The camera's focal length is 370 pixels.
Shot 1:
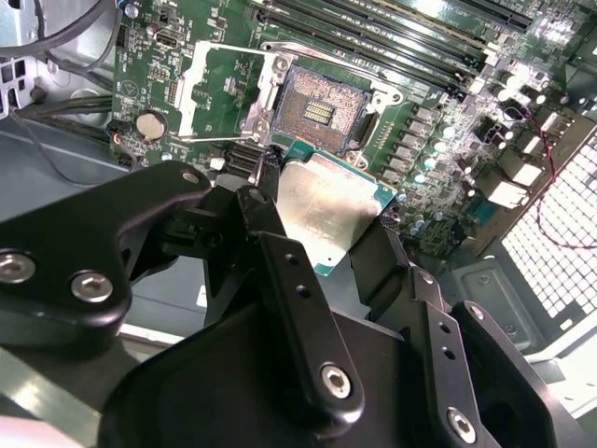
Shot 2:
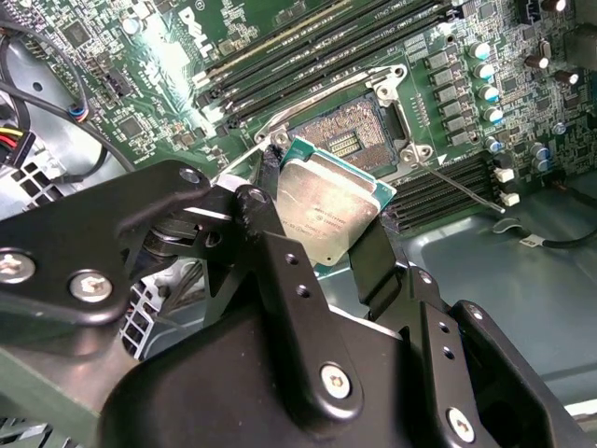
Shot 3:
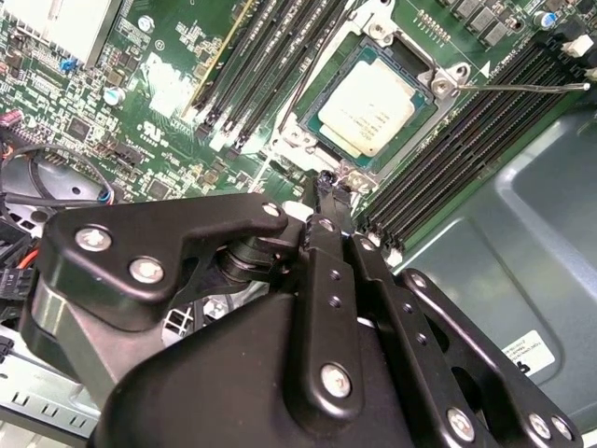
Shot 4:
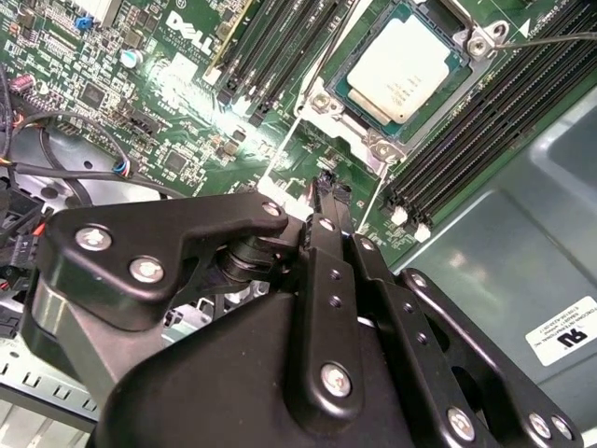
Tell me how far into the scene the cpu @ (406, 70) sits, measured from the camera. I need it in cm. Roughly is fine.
19 cm

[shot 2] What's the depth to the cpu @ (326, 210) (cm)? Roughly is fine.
14 cm

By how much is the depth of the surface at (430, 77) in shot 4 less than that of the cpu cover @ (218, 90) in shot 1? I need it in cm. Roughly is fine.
6 cm

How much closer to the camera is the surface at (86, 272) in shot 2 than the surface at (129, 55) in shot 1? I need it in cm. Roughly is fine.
18 cm

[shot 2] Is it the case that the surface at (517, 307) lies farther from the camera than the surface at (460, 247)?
nope

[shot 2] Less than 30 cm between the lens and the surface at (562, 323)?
yep

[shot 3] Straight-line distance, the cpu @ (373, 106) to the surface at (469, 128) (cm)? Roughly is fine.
6 cm

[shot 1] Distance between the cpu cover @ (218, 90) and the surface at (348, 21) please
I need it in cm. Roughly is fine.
10 cm

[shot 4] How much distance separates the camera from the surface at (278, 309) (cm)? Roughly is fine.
8 cm

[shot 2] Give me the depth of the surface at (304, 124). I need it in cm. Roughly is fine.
24 cm

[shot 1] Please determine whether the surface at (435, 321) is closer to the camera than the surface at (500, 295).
yep

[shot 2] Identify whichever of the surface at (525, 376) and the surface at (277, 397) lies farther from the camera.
the surface at (525, 376)

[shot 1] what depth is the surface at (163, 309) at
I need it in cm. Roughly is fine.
22 cm

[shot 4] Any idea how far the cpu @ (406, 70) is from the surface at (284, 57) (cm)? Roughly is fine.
6 cm

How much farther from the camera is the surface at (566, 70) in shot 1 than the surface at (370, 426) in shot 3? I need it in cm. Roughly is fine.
18 cm

